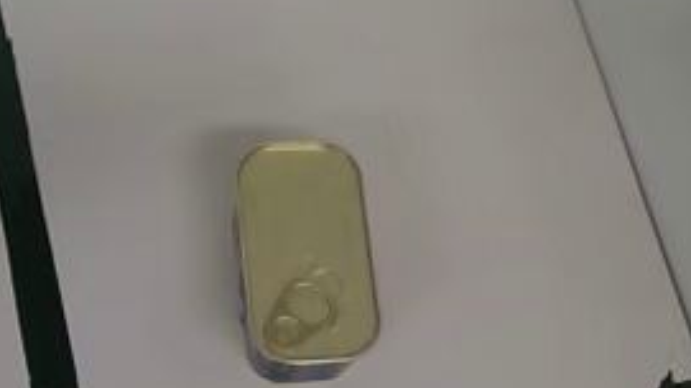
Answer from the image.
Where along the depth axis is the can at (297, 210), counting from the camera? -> 43.6 cm
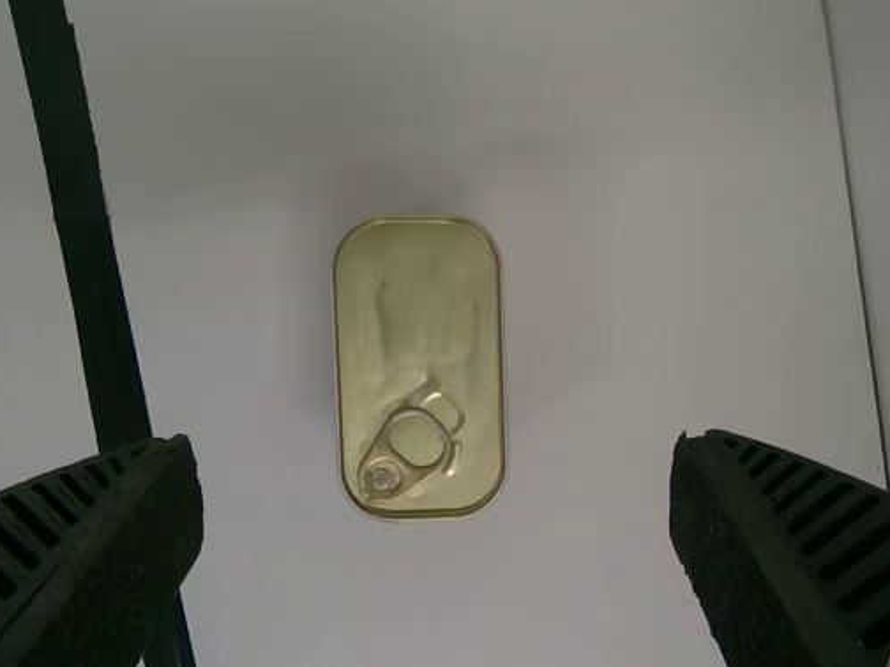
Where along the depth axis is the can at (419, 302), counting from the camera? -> 22.8 cm
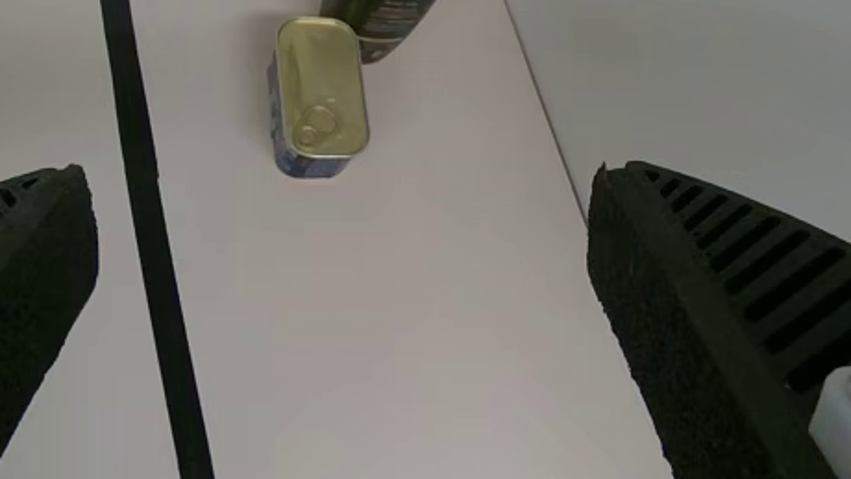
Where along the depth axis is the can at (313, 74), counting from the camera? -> 47.4 cm
